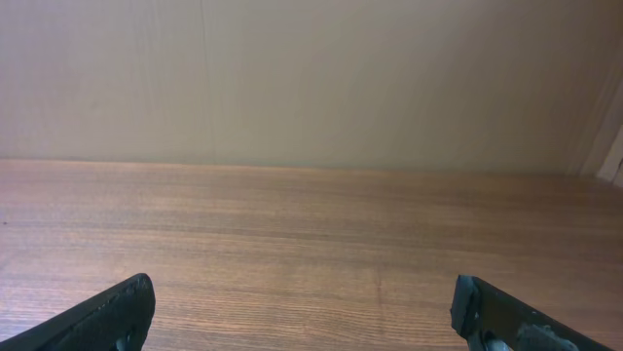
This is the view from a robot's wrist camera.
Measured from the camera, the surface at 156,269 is 36.8 cm away.
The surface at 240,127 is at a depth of 62.7 cm.
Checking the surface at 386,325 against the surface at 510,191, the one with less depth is the surface at 386,325.
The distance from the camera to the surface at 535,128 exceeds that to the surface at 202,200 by 7.9 cm.
